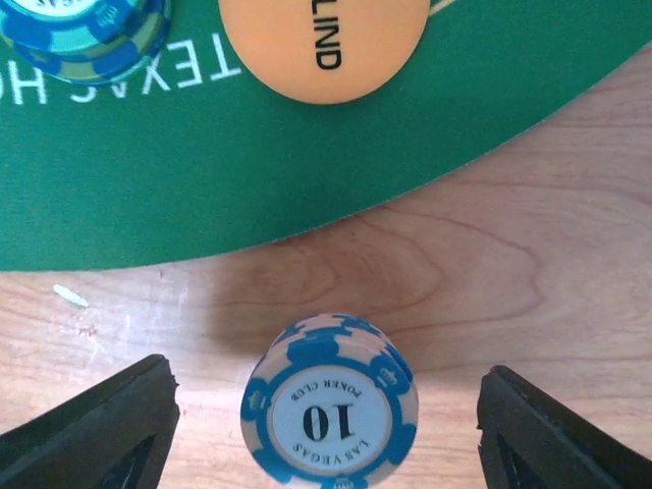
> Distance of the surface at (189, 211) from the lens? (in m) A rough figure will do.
0.10
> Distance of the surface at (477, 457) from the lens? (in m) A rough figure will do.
0.12
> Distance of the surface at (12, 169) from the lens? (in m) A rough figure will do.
0.10
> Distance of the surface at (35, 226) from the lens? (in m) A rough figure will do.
0.10
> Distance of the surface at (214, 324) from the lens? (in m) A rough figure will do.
0.11
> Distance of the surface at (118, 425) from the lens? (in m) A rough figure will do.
0.07
